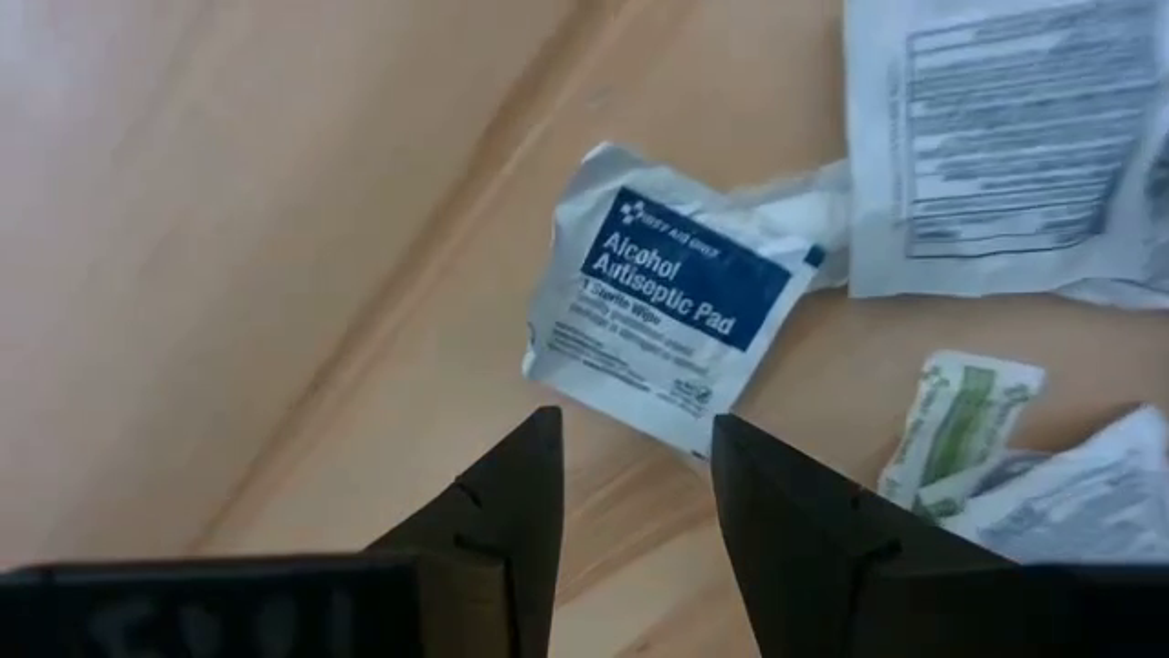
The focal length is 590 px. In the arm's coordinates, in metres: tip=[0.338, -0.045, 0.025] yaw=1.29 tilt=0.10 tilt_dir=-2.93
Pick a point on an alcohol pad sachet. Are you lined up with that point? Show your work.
Alcohol pad sachet: pixel (667, 302)
Going straight down, the gripper lands at: (641, 410)
Gap right in the image ≈ 0.005 m
Gap up in the image ≈ 0.023 m
Image right, in the arm's axes = (cos(yaw), sin(yaw)) = (cos(1.29), sin(1.29)) = (0.277, 0.961)
Image up, in the arm's axes = (-sin(yaw), cos(yaw)) = (-0.961, 0.277)
Move = gap right × image right + gap up × image up = 0.005 × (0.277, 0.961) + 0.023 × (-0.961, 0.277) = (-0.021, 0.011) m
Goal = tip + move = (0.338, -0.045) + (-0.021, 0.011) = (0.317, -0.034) m
Distance to move = √((-0.021)² + 0.011²) = 0.024 m
Lined up (within 0.02 m)? 0.024 ≥ 0.02, so no
